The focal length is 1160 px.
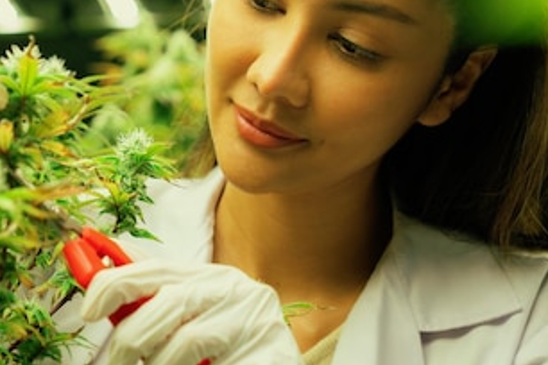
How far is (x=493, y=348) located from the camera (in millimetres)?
1496

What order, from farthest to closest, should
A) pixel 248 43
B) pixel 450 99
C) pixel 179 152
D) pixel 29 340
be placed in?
pixel 179 152, pixel 450 99, pixel 248 43, pixel 29 340

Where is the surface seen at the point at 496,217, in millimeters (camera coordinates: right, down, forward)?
(312, 49, 1664)

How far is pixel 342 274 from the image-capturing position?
5.46 ft

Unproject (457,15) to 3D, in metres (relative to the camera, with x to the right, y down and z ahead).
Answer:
(0.22, -0.20, 1.40)

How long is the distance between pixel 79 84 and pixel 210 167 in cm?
89

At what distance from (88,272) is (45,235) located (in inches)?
1.9

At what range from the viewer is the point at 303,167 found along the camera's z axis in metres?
1.35

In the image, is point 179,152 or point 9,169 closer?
point 9,169

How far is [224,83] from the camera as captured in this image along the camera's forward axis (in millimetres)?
1347

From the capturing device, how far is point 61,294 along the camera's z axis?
114 centimetres

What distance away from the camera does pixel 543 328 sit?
4.91 ft

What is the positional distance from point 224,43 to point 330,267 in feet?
1.49

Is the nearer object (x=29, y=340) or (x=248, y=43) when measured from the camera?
(x=29, y=340)

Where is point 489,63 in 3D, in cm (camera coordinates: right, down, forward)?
(29, -16, 159)

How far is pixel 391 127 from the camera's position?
1.40 metres

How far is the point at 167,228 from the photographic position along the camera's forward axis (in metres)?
1.64

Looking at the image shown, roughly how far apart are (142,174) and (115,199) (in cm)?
5

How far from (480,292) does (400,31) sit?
0.42 m

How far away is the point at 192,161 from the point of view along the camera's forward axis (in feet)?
6.24

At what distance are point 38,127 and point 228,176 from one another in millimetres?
429

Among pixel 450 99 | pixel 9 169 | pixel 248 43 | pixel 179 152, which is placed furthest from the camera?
pixel 179 152

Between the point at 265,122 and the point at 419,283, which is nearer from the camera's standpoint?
the point at 265,122
